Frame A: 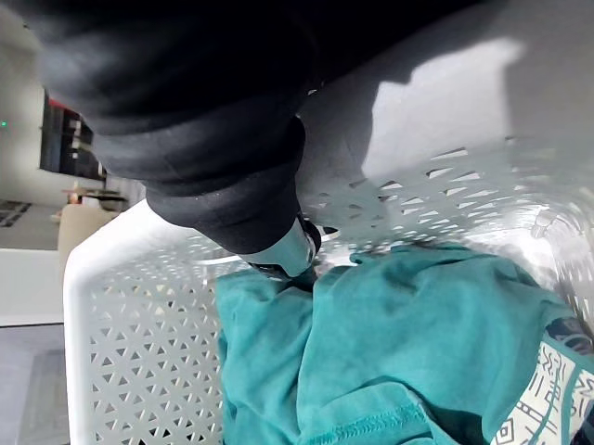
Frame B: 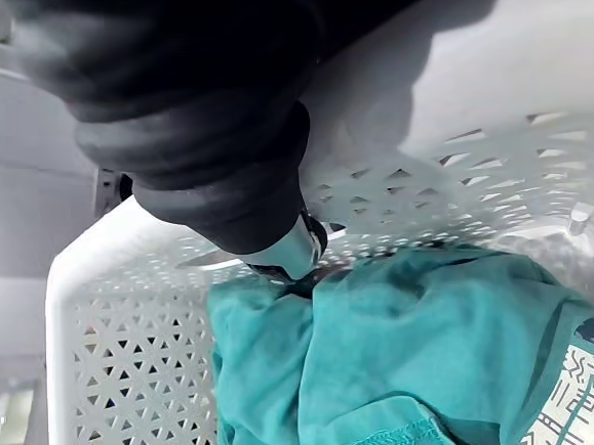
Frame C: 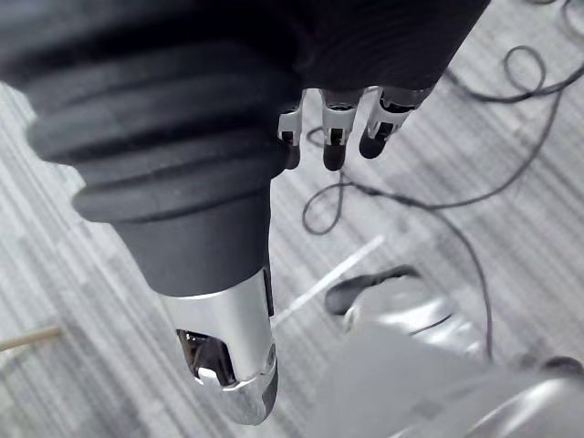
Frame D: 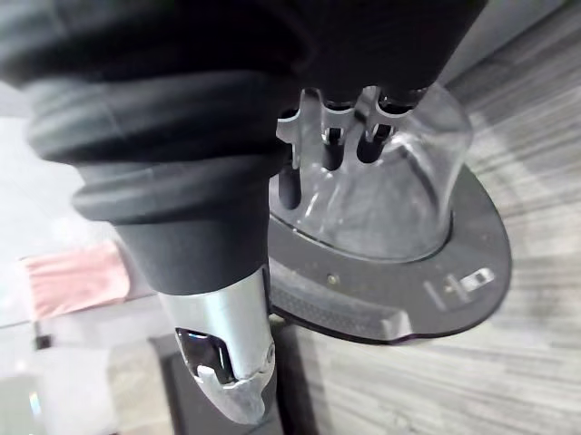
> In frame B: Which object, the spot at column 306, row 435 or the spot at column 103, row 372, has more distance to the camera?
spot at column 103, row 372
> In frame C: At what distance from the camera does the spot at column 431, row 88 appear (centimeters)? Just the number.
9.9
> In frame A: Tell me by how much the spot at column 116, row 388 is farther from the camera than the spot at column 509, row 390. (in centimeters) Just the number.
8.2
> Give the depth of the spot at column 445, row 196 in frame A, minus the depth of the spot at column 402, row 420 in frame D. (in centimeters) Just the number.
-67.7
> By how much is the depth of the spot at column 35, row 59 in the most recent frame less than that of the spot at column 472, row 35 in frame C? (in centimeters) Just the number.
52.4
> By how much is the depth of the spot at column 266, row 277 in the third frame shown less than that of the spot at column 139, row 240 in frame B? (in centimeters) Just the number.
4.9
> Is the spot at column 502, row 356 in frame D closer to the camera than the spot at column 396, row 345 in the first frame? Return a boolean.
false
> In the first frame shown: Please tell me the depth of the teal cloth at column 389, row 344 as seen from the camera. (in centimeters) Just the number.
14.7
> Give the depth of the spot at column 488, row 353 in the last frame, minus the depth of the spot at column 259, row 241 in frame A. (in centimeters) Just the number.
48.6
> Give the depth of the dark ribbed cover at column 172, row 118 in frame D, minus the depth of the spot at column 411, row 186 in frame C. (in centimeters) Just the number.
-52.0
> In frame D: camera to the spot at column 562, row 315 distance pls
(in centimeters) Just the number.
45.7
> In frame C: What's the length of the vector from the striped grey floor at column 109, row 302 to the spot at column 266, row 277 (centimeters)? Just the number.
79.4
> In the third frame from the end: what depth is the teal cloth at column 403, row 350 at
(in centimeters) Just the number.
14.2
